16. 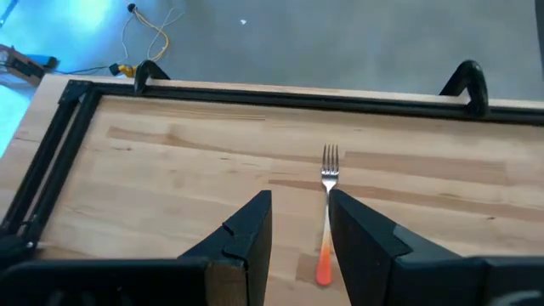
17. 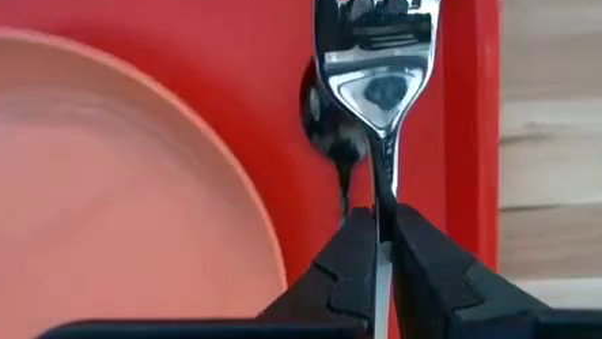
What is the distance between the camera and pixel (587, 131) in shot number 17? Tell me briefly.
Close to 0.21 m.
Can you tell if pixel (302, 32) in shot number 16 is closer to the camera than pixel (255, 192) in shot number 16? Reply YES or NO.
NO
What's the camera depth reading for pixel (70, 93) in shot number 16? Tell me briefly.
Around 0.59 m.
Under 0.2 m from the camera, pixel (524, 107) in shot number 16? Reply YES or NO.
NO
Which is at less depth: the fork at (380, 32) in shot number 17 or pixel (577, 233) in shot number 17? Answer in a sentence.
The nearer one is the fork at (380, 32) in shot number 17.
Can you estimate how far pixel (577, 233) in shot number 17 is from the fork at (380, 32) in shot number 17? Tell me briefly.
approx 0.19 m
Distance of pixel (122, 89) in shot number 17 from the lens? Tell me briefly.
Estimated at 0.20 m.
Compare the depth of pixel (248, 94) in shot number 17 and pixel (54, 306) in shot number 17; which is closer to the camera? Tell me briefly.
Pixel (248, 94) in shot number 17.
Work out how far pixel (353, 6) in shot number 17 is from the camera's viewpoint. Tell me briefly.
Looks like 0.10 m.
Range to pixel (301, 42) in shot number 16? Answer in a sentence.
It's about 1.66 m away.
